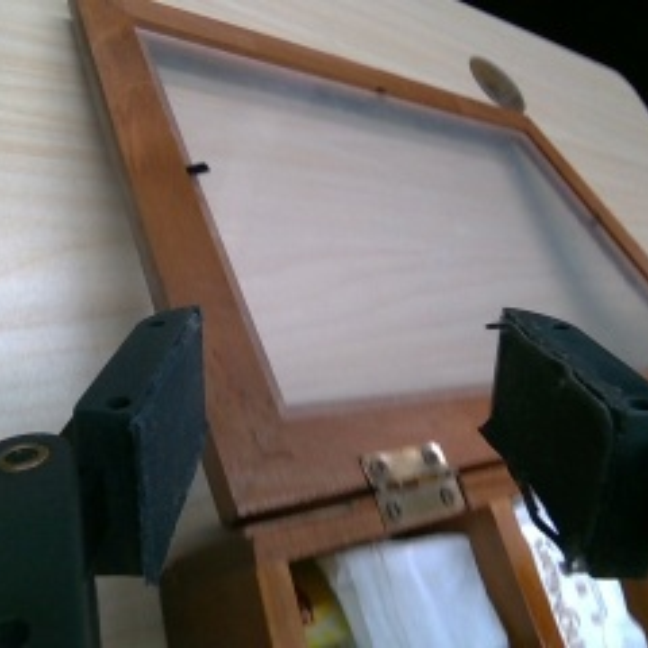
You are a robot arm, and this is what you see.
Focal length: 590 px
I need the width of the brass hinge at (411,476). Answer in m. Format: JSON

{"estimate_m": 0.016}

